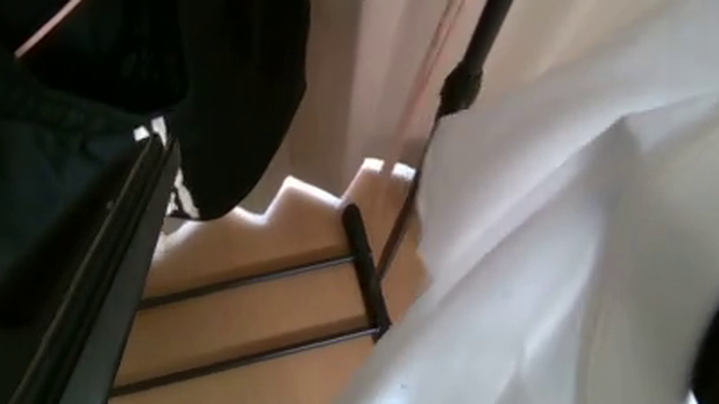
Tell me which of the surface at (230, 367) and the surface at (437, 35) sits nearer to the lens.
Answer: the surface at (437, 35)
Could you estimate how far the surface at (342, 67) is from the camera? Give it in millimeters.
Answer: 880 mm
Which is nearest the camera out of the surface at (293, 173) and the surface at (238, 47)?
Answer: the surface at (238, 47)
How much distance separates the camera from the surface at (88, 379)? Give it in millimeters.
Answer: 110 mm
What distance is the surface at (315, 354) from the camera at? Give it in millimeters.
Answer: 1194 mm
